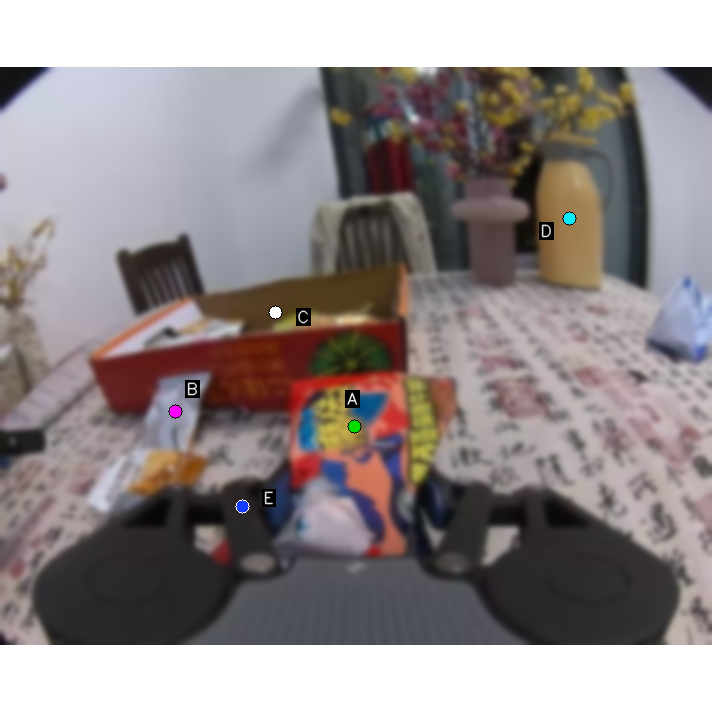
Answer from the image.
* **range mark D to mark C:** 54.2 centimeters.
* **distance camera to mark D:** 45.2 centimeters.
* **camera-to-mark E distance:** 7.8 centimeters.
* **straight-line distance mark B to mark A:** 15.7 centimeters.
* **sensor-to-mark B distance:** 22.3 centimeters.
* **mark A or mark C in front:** Mark A.
